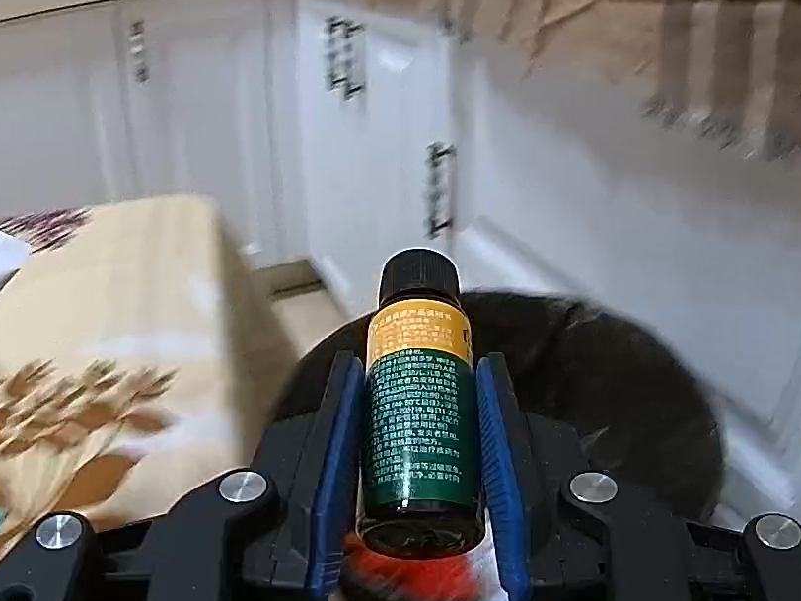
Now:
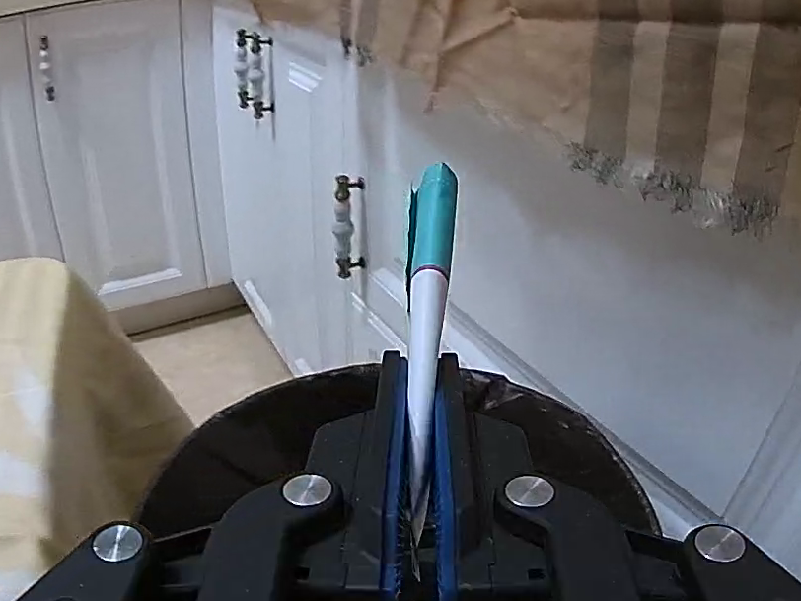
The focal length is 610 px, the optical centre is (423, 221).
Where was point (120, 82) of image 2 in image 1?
[209, 66]
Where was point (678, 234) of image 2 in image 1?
[724, 172]
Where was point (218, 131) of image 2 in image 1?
[300, 113]
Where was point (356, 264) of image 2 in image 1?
[444, 225]
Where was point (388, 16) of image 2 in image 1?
[487, 0]
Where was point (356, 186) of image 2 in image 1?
[447, 153]
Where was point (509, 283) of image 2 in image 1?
[587, 230]
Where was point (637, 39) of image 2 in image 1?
[694, 15]
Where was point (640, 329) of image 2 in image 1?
[699, 259]
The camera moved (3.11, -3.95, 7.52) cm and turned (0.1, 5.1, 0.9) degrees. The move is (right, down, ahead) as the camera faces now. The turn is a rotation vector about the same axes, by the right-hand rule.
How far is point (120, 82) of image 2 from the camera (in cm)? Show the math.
Match in image 1: (209, 66)
Lens distortion: too large to triangulate
Estimated depth ≈ 98.3 cm
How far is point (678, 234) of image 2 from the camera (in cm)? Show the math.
Match in image 1: (724, 172)
Lens distortion: too large to triangulate
Estimated depth ≈ 30.8 cm
